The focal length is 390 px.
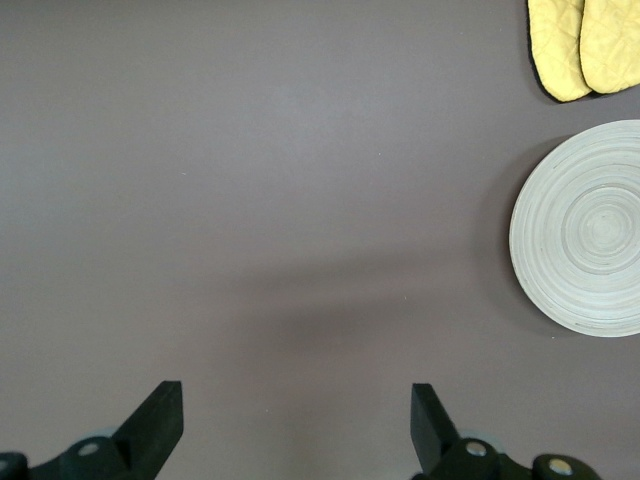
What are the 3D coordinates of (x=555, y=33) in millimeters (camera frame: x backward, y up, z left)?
(-508, 279, -307)

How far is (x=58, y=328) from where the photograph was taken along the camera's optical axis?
0.589m

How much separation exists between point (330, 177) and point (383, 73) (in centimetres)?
15.8

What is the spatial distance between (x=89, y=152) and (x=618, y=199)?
2.452 ft

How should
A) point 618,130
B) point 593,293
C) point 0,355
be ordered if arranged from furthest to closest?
point 0,355, point 593,293, point 618,130

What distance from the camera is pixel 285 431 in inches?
24.01

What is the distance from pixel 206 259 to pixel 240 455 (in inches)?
12.70

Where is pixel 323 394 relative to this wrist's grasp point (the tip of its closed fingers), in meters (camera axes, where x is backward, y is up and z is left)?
(-0.435, -0.170, -0.011)

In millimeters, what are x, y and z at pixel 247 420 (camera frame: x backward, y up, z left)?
(-608, -278, 119)

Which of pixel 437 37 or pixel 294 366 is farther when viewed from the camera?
pixel 294 366

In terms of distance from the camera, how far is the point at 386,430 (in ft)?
1.994

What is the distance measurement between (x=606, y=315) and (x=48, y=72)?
85.5 cm

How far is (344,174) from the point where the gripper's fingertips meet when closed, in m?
0.415

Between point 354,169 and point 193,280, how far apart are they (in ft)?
0.938

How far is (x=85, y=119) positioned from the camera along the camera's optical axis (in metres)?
0.540

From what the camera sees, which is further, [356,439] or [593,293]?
[356,439]

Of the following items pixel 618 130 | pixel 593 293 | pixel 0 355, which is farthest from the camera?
pixel 0 355

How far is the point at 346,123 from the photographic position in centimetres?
53.6

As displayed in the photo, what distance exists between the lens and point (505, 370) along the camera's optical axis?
59.1 cm

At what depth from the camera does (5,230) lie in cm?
56.6

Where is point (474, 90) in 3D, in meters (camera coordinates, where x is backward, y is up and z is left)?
(-0.528, 0.211, -0.208)

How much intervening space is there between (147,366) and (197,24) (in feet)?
1.649

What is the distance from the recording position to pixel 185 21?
51.8 cm

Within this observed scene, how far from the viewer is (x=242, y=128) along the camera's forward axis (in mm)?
539

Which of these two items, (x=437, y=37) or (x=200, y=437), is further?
(x=200, y=437)

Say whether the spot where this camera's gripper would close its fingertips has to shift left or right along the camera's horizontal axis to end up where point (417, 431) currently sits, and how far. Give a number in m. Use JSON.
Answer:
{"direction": "right", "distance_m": 0.044}

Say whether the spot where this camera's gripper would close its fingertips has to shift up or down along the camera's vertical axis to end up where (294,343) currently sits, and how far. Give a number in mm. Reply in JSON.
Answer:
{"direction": "down", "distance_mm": 88}
